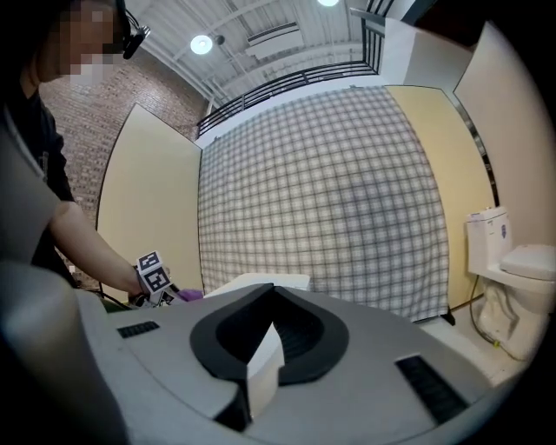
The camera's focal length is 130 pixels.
Prompt: Can you measure point (316, 102) to point (342, 196), in metres? A rough figure will do. Leave out the unit.
Response: 0.79

Prompt: the depth at point (241, 151), in metres? A rough figure will do. Leave out the unit.
Response: 1.02

Prompt: Depth of point (332, 276) from the viewer, in metres? A rough figure will do. Leave out the unit.
Response: 0.68

